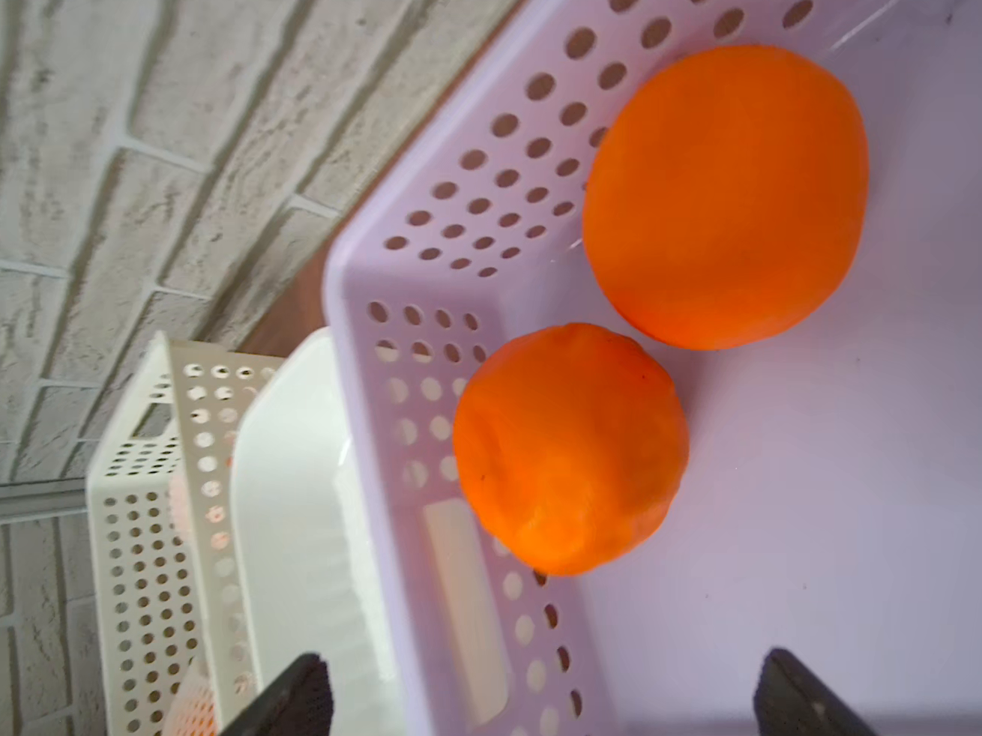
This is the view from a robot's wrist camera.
**Question:** Could you tell me the width of the orange @ x=723, y=213 (centimetres)?
**Answer:** 7.1 centimeters or so.

**Question:** How far into the scene is the white basket @ x=168, y=579, counting from the camera (centimetres)?
**Answer:** Close to 45.8 centimeters.

